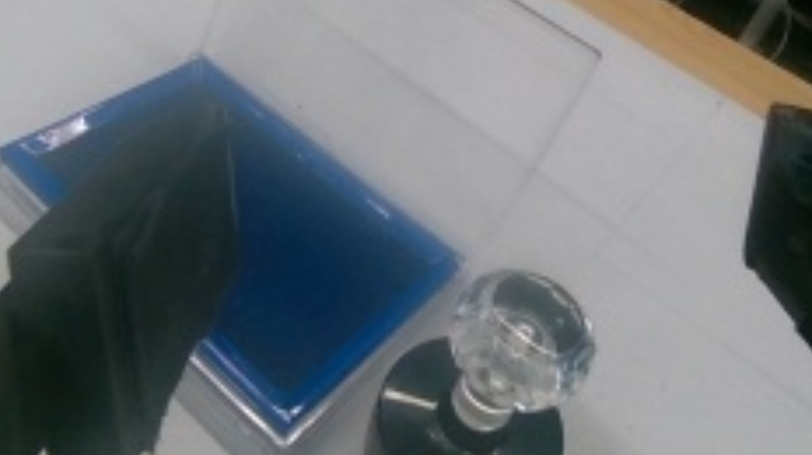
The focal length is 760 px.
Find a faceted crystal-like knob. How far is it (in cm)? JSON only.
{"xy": [523, 330], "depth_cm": 17.5}
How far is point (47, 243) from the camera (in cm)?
6.4
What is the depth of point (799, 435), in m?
0.256
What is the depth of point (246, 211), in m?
0.251
